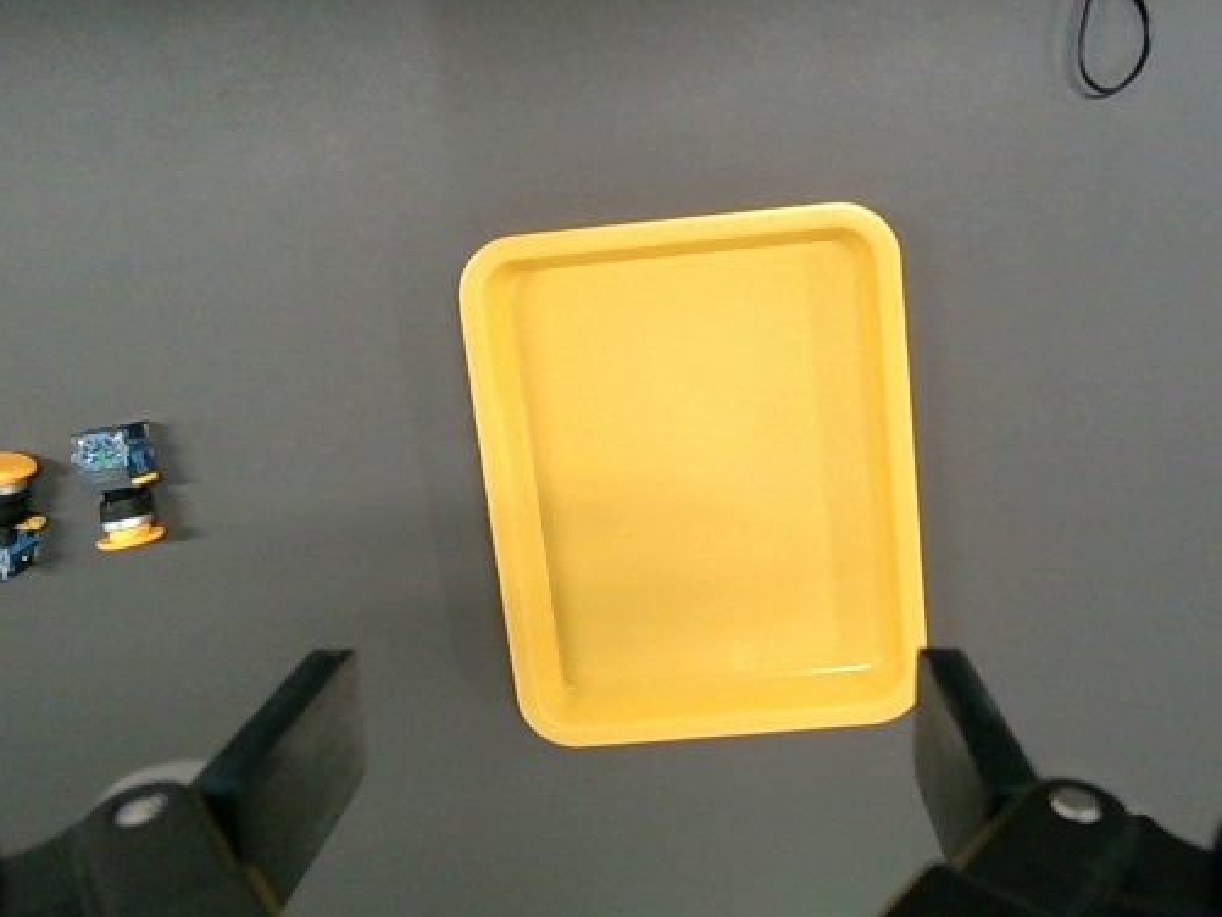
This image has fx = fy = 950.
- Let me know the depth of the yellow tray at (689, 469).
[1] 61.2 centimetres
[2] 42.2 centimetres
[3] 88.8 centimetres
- 1
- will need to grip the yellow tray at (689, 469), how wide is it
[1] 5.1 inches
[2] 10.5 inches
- 2
